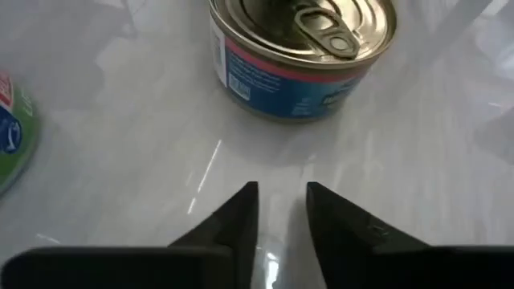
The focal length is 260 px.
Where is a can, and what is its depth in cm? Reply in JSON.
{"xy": [299, 47], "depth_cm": 9.7}
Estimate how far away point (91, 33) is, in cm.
14.5
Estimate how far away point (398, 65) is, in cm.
16.8
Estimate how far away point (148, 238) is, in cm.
9.9
